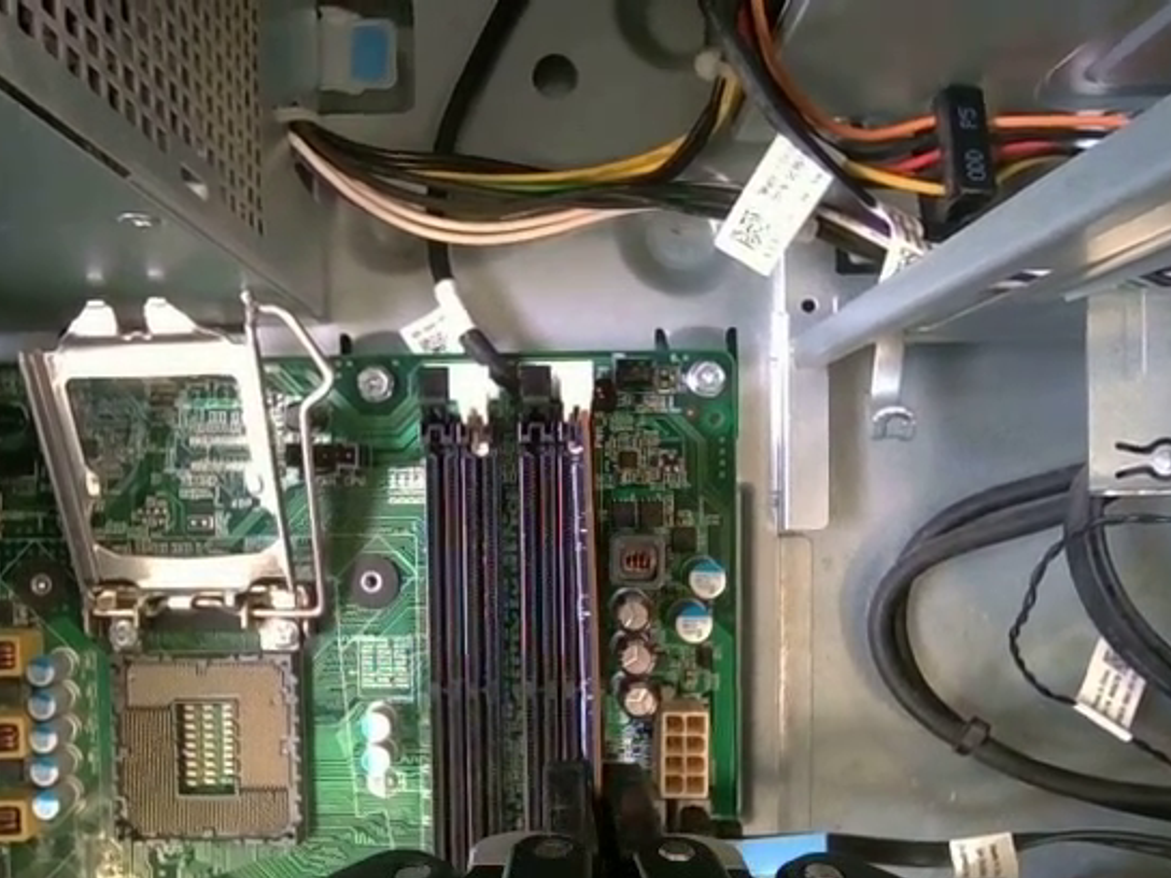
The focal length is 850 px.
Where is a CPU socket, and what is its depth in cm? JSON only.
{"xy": [201, 743], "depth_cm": 19.0}
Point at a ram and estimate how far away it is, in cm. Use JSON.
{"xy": [595, 622], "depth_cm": 17.6}
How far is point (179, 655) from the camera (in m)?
0.19
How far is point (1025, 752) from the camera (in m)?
0.20
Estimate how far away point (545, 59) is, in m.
0.19
